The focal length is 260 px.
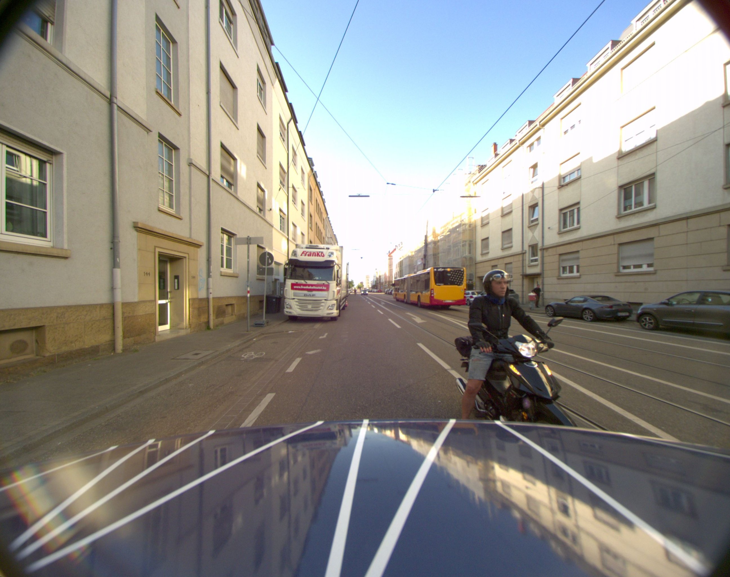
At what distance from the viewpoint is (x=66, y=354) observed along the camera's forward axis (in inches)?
183

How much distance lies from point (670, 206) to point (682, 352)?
9760mm

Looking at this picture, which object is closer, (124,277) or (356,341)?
(124,277)

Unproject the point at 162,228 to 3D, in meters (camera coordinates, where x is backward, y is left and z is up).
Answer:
(-7.10, 5.64, 1.73)

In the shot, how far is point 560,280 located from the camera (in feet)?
60.3

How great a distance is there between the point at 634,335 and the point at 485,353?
36.6 ft

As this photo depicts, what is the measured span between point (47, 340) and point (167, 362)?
1.78 metres

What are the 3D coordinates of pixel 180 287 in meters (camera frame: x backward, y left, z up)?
(-7.81, 5.68, 0.13)

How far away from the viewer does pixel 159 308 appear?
7407 mm

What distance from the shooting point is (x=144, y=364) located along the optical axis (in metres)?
5.32

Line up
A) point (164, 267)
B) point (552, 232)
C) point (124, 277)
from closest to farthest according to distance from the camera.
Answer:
point (124, 277), point (164, 267), point (552, 232)

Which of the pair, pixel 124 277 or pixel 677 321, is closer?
pixel 124 277

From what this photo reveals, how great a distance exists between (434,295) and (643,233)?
10915 millimetres

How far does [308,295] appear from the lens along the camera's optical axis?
37.5 ft

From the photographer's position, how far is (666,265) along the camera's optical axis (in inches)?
479

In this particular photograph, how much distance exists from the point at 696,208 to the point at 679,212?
594mm

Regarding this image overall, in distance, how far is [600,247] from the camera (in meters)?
15.4

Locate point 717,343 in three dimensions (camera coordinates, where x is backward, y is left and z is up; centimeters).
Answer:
(-785, -1075, -161)

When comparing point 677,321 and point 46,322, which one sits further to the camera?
point 677,321

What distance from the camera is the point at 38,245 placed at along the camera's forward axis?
442cm

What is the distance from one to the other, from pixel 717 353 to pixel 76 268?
48.7 ft

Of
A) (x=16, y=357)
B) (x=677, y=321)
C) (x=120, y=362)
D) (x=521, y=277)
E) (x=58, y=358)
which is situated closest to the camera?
(x=16, y=357)

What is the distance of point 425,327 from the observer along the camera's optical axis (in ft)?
35.6
